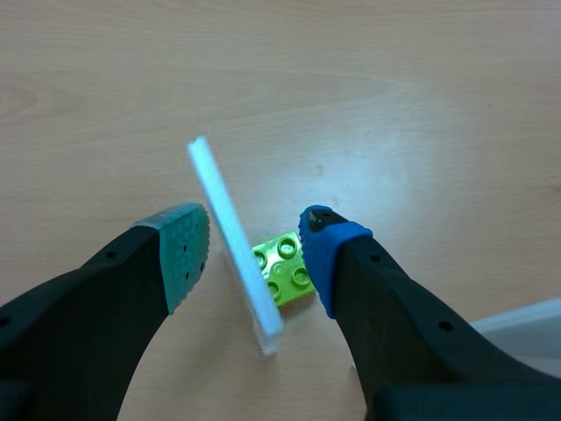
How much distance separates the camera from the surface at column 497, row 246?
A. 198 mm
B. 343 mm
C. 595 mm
A
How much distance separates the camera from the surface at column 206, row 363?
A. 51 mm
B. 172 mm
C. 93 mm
B
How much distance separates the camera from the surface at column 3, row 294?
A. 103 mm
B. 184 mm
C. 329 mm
B
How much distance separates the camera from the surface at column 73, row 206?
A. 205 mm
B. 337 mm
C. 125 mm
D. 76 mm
A
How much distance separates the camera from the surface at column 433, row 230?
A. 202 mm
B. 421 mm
A
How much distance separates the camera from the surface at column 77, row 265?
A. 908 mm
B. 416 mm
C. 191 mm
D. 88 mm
C
